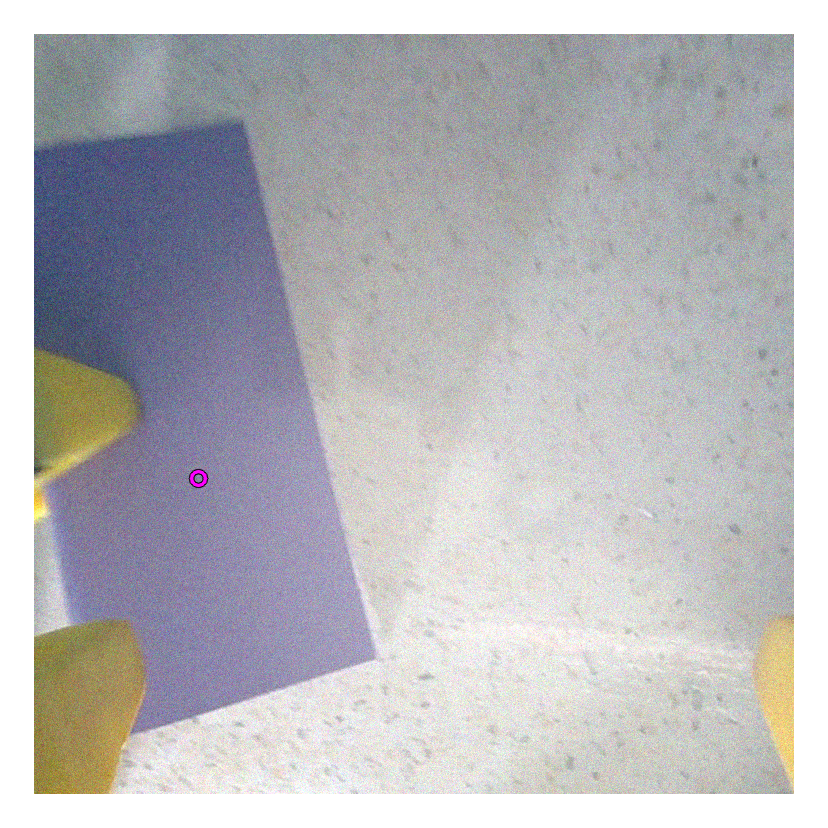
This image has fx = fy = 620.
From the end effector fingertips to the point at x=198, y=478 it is 13.1 cm.
